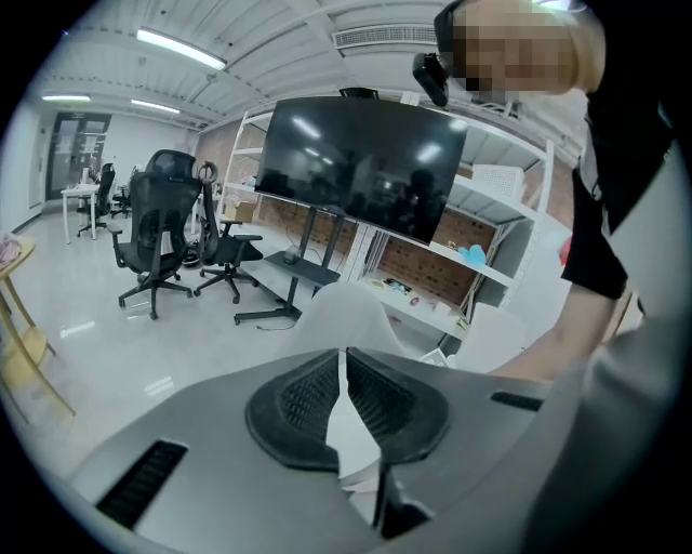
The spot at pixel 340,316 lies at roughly 55.8 centimeters from the camera.
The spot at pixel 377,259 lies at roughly 158.2 centimeters from the camera.
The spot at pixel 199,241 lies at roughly 107.5 centimeters from the camera.
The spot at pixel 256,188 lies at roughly 101.3 centimeters from the camera.
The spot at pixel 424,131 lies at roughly 60.6 centimeters from the camera.
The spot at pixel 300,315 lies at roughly 138.1 centimeters from the camera.
